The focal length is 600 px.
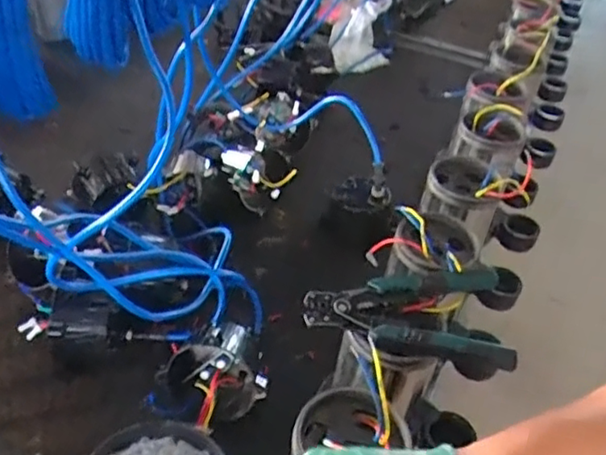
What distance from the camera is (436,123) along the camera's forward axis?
1.13m

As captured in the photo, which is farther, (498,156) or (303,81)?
(303,81)

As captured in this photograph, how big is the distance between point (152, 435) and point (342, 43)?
920mm

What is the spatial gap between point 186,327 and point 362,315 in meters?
0.27

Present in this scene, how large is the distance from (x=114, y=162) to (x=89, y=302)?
0.24m

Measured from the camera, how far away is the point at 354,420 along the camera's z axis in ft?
1.60

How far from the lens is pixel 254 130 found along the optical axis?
94.8 centimetres

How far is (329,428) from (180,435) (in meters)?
0.19

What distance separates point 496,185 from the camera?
27.47 inches

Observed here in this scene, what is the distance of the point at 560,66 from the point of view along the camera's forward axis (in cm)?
138.8

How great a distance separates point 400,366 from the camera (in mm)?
518

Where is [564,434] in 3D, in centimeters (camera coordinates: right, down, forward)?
(14.8, 11.7, 33.8)

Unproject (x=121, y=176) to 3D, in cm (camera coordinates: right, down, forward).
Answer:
(-24.5, -6.9, 80.9)

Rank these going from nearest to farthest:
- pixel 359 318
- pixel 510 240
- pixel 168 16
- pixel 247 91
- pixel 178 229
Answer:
pixel 359 318
pixel 168 16
pixel 178 229
pixel 510 240
pixel 247 91

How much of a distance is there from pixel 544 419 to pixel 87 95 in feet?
2.78

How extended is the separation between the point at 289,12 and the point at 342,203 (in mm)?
673

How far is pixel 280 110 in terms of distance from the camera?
39.80 inches

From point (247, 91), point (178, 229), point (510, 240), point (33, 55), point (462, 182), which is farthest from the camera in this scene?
point (247, 91)

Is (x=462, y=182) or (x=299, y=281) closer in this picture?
(x=462, y=182)

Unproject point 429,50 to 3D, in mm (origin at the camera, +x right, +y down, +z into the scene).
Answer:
(286, -398, 1347)

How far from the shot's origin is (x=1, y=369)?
26.28 inches

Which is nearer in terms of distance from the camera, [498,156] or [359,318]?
[359,318]

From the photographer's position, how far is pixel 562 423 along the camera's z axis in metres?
0.34
